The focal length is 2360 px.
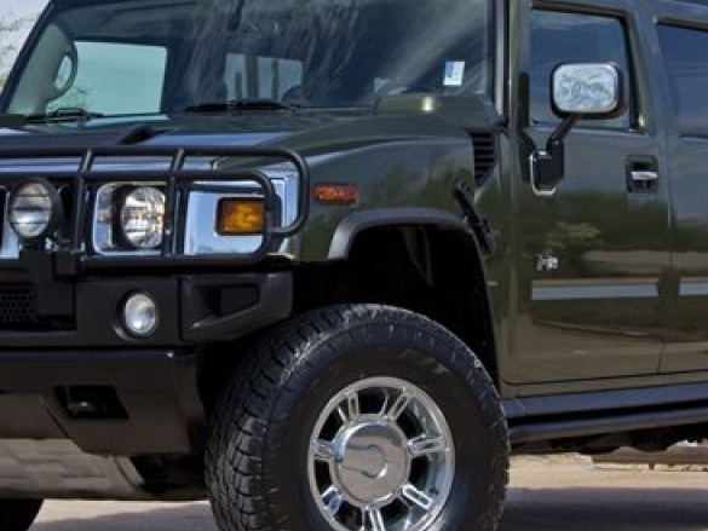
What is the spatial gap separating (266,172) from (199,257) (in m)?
0.33

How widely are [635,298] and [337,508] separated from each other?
1.95m

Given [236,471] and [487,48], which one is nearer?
[236,471]

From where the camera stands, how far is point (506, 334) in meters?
7.86

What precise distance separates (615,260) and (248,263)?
2125 millimetres

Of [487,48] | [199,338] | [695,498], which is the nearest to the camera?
[199,338]

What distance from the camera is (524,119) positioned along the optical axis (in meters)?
7.96

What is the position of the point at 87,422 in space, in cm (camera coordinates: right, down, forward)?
(-78, 46, 687)

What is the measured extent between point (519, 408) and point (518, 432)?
81mm

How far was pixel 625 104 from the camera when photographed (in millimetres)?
8451

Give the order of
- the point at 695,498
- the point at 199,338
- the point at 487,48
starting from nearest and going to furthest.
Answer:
the point at 199,338 → the point at 487,48 → the point at 695,498

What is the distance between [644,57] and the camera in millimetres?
8860

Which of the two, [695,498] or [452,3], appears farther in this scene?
[695,498]

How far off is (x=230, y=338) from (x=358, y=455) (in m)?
0.61

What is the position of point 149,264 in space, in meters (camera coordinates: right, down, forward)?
(-0.58, 0.00, 6.70)

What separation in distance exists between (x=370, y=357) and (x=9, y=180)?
1.19 metres

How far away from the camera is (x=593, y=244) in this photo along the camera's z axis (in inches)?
326

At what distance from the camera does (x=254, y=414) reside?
6.77m

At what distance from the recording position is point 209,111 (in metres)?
7.98

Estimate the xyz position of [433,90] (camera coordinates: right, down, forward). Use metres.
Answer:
(0.27, -0.59, 7.91)

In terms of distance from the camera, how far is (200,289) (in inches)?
264

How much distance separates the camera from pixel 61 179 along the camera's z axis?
6857 mm

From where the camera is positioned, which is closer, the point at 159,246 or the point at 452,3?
the point at 159,246
